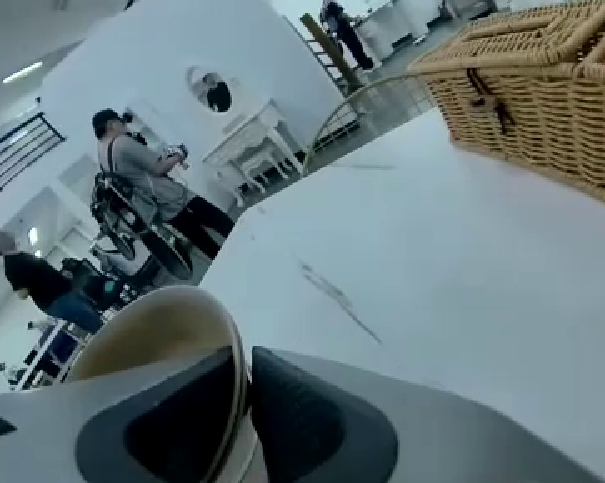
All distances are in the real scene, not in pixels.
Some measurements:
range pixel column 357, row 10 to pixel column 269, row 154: 3.34 m
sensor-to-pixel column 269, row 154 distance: 2.45 m
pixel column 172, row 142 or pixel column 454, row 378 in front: pixel column 454, row 378
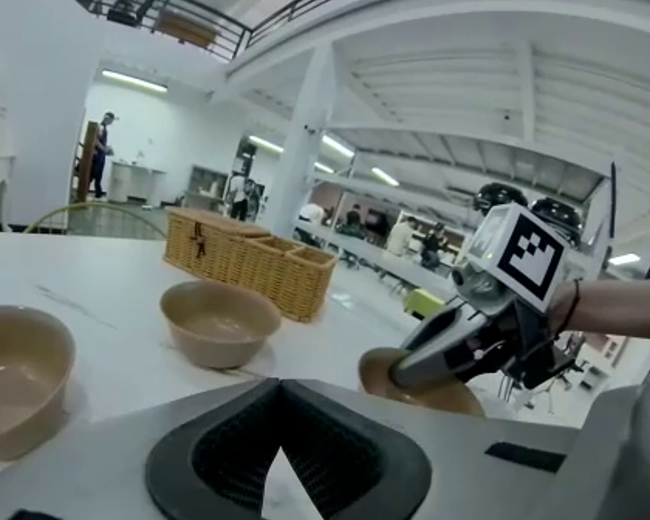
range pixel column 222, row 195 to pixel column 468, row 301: 5.55 m
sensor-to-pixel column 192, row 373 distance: 0.17 m
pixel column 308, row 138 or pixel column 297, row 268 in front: pixel column 297, row 268
